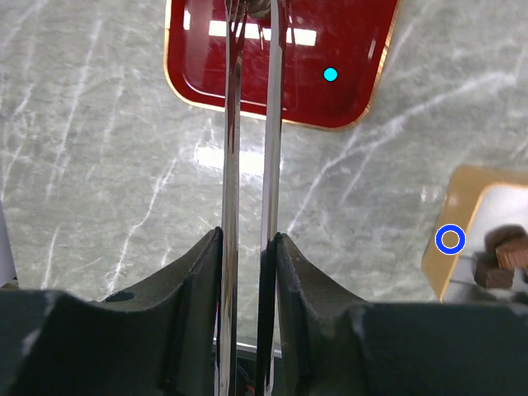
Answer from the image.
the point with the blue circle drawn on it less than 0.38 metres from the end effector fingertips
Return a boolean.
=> True
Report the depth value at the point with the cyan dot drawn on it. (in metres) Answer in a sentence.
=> The point with the cyan dot drawn on it has a depth from the camera of 0.260 metres.
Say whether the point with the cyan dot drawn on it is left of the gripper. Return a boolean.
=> False
